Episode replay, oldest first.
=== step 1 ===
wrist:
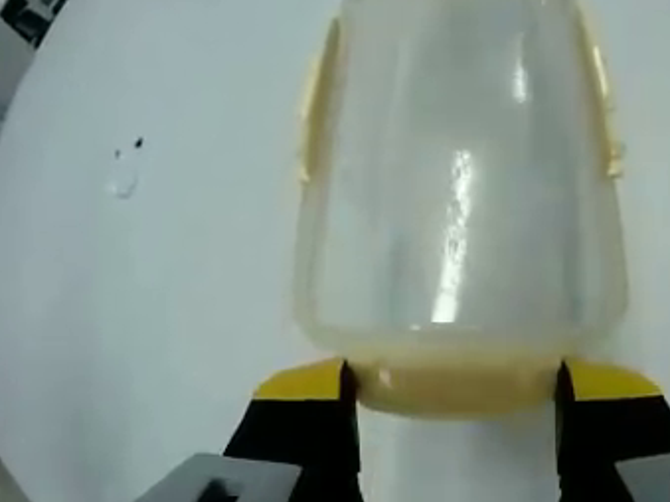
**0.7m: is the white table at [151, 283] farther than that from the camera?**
no

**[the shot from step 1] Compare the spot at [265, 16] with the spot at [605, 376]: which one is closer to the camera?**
The spot at [605, 376], I think.

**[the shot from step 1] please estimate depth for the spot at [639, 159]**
Roughly 0.201m from the viewpoint.

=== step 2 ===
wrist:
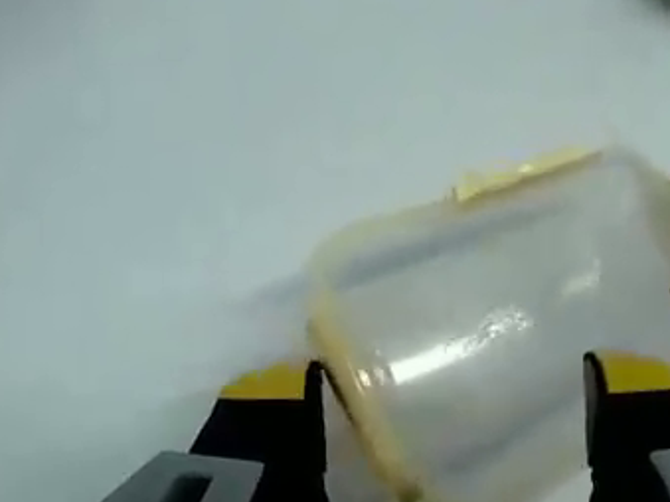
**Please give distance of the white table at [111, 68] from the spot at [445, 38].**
My estimate is 0.239m.

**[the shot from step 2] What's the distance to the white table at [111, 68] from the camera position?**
Its depth is about 0.227m.

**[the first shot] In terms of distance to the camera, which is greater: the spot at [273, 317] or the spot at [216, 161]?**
The spot at [216, 161].

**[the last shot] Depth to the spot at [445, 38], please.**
It's 0.271m away.

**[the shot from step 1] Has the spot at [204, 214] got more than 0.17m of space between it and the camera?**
yes

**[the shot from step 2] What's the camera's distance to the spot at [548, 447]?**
0.179m from the camera.

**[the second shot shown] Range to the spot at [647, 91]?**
Close to 0.291m.

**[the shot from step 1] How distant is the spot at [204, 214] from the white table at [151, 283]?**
Roughly 0.080m in a straight line.

